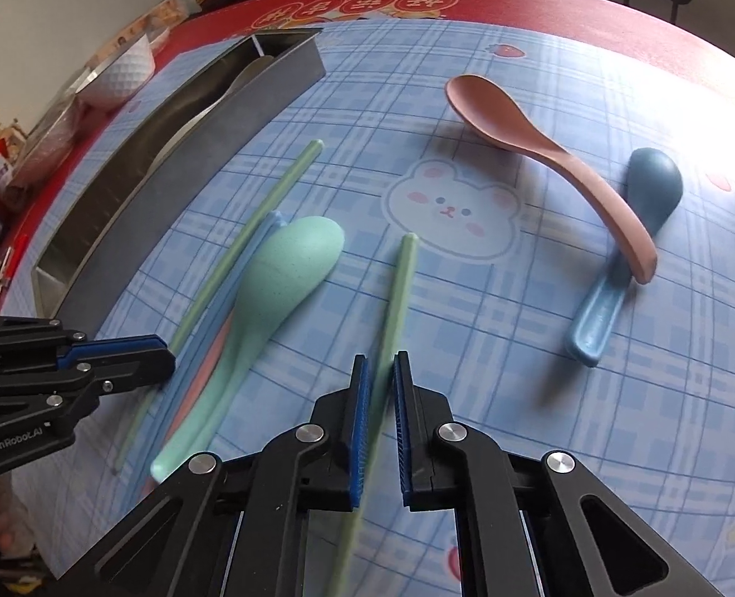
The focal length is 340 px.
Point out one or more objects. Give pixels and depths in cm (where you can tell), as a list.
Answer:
- green spoon [286,272]: 14.1 cm
- blue spoon [648,189]: 11.8 cm
- white bowl [119,72]
- pink spoon [542,150]: 13.8 cm

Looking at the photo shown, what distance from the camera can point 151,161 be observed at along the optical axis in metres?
0.23

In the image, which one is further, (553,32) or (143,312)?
(553,32)

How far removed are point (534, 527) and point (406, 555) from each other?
0.226 ft

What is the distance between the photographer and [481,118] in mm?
158

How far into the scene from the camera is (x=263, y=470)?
6.2 centimetres

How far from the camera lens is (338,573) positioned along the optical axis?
0.10 metres

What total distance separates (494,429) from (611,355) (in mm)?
56

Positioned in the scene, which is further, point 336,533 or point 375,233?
point 375,233

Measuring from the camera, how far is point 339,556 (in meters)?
0.11

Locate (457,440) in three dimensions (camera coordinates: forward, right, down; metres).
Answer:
(0.071, 0.020, 0.032)

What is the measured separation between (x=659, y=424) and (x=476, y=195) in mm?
134

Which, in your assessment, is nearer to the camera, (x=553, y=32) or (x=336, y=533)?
(x=336, y=533)

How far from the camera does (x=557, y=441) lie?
0.10 meters

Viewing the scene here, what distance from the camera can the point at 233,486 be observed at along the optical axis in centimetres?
6.3

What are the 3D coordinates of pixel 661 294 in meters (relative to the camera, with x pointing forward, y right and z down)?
(0.112, 0.131, 0.000)

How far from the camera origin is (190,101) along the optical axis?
0.23m

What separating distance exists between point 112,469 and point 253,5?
67.8cm
